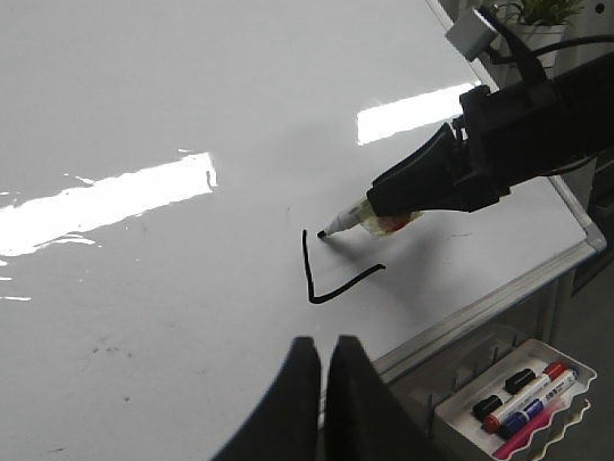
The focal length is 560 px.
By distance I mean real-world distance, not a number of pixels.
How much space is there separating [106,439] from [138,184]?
6.46 inches

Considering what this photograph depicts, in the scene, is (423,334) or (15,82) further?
(423,334)

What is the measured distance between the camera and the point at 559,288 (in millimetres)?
673

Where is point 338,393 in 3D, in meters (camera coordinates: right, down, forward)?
(0.005, 0.026, 0.092)

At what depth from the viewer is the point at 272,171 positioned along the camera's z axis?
1.472 ft

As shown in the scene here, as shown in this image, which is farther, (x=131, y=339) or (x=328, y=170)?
(x=328, y=170)

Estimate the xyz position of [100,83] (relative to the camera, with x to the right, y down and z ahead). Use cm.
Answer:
(-14.9, -10.6, 41.2)

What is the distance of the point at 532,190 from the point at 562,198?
1.85 inches

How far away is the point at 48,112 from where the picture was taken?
38.4 centimetres

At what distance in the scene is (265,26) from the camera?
0.520 meters

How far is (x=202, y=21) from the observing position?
485 mm

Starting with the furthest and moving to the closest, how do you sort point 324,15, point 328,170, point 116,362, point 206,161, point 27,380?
point 324,15
point 328,170
point 206,161
point 116,362
point 27,380

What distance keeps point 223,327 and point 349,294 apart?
106mm

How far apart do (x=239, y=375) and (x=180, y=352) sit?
40 millimetres

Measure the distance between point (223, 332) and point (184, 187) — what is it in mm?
110

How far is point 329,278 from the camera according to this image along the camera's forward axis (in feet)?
1.398

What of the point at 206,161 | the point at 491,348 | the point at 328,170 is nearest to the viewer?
the point at 206,161

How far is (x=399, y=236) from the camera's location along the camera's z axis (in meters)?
0.480

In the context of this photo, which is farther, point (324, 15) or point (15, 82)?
point (324, 15)

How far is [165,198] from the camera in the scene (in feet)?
1.294

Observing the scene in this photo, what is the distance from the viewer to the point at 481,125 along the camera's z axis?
350mm

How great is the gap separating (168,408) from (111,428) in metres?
0.032

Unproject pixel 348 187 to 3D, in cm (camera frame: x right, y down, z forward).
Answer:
(3.6, -3.7, 47.8)
